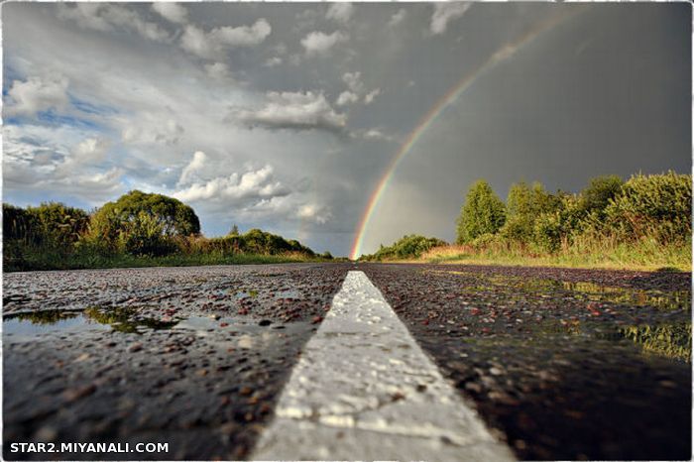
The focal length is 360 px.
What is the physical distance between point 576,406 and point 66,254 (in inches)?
559

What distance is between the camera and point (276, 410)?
1.18 metres

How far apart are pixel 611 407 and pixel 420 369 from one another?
68 centimetres

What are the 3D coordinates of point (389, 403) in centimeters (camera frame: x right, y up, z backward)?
(14, -59, -123)

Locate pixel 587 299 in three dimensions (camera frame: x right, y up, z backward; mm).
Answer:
(2753, -789, -4086)

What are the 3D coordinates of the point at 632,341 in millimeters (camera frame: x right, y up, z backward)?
(1726, -669, -2160)

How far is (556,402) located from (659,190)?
1451cm

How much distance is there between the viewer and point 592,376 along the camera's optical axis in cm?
154

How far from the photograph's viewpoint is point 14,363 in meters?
1.75

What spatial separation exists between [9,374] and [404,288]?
4507 millimetres

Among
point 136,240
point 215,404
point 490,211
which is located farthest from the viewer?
point 490,211

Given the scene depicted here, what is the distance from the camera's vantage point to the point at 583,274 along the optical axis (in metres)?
8.78

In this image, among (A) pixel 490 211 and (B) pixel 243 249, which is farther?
(A) pixel 490 211

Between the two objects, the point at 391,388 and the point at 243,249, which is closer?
the point at 391,388

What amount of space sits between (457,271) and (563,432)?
1099 cm

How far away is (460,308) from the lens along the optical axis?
11.3 feet

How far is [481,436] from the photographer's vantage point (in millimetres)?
1027

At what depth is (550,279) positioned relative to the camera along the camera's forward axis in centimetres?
739

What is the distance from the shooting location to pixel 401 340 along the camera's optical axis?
2.08 meters

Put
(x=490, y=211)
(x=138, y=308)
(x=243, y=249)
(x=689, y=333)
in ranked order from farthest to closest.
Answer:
(x=490, y=211) → (x=243, y=249) → (x=138, y=308) → (x=689, y=333)

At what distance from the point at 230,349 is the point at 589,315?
2.96 metres

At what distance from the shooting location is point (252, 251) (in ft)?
83.4

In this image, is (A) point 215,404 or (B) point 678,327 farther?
(B) point 678,327
